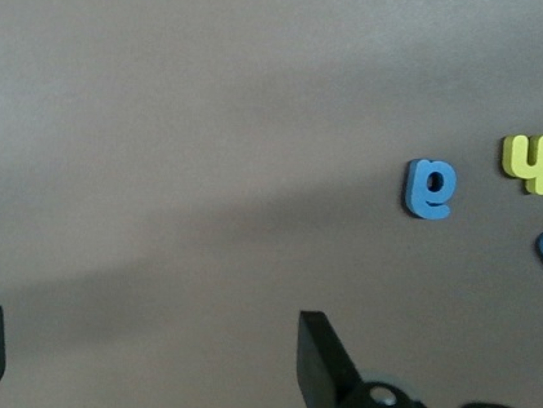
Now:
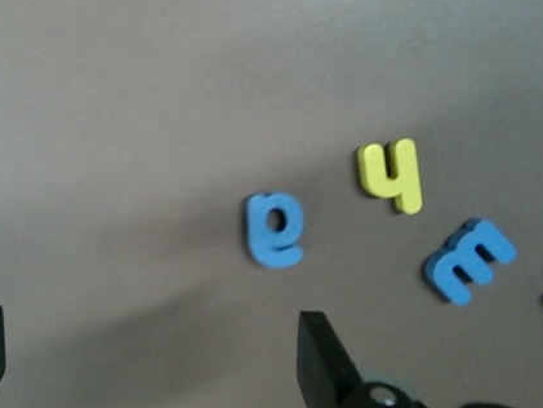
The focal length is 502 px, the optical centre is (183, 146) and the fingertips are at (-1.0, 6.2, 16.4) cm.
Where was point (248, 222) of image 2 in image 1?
[410, 180]
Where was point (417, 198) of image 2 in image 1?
out of view
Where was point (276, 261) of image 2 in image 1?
[428, 214]
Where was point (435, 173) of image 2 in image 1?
out of view
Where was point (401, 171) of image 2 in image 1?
[539, 160]
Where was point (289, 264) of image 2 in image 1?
[438, 217]
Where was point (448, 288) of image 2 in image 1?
out of view
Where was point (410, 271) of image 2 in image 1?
[527, 241]
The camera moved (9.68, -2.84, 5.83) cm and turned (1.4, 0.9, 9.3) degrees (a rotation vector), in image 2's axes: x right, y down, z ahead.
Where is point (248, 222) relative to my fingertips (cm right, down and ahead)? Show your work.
In image 1: (410, 180)
Lens distortion: small
With the camera's turn undone = (410, 180) rotated by (-1.4, -0.9, -9.3) degrees = (404, 156)
Shift in x = 404 - 248 = 156 px
Pixels from centre = 404 - 183 = 221 px
Depth = (focal length * move right - pixels from centre * move ahead) / shift = (502 * 9.68 - 221 * 5.83) / 156 = (4859.36 - 1288.43) / 156 = 3570.93 / 156 = 22.9 cm
Right of the camera = (x - centre x) * depth / focal length = (248 - 183) * 22.9 / 502 = 3.0 cm
Down from the camera = (y - centre y) * depth / focal length = (222 - 146) * 22.9 / 502 = 3.5 cm
From the fingertips = (right, down, depth) - fingertips = (3.0, 3.5, 22.9) - (-1.0, 6.2, 16.4) = (4.0, -2.7, 6.5) cm
Would the fingertips close on that exact spot? no
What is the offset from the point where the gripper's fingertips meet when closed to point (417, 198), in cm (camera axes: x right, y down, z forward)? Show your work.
In image 1: out of view, so can't triangulate
Depth: about 22.2 cm
Right of the camera = (x - centre x) * depth / focal length = (417 - 183) * 22.2 / 502 = 10.3 cm
Down from the camera = (y - centre y) * depth / focal length = (198 - 146) * 22.2 / 502 = 2.3 cm
From the fingertips = (right, down, depth) - fingertips = (10.3, 2.3, 22.2) - (-1.0, 6.2, 16.4) = (11.3, -3.9, 5.8) cm
Would the fingertips close on that exact spot? no
